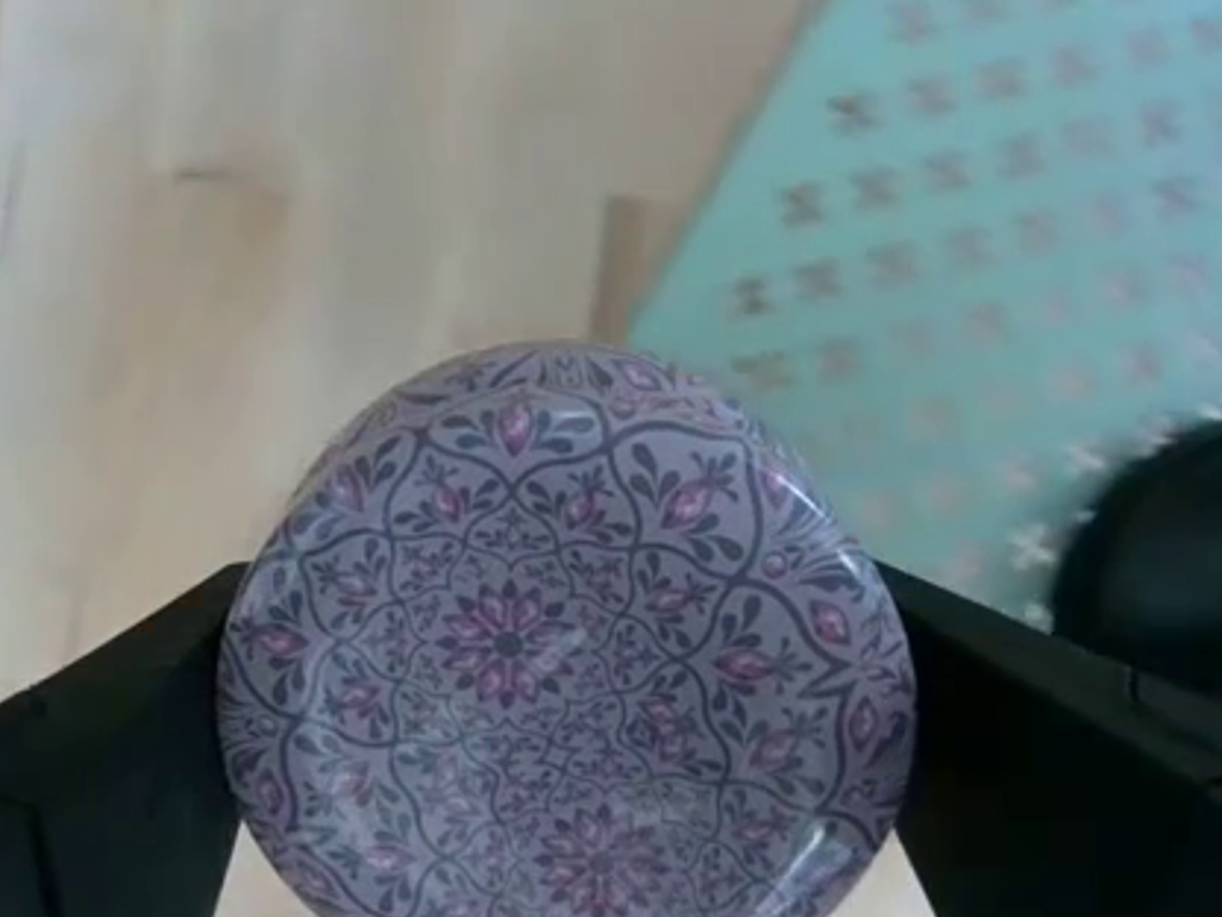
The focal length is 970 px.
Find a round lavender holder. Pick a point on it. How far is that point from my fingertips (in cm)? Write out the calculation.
Where the fingertips would meet: pixel (576, 620), depth ~ 10.9 cm
Round lavender holder: pixel (565, 680), depth ~ 8.5 cm
Ahead = object depth - fingertip depth = 8.5 - 10.9 = -2.4 cm
Right of the fingertips ~ -0.3 cm
Down from the fingertips ~ 0.1 cm
Straight-line distance = sqrt(ahead**2 + right**2 + down**2) = sqrt((-2.4)**2 + (-0.3)**2 + 0.1**2) = 2.4 cm
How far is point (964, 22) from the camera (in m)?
0.14
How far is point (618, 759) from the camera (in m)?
0.09
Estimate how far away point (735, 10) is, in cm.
27.7
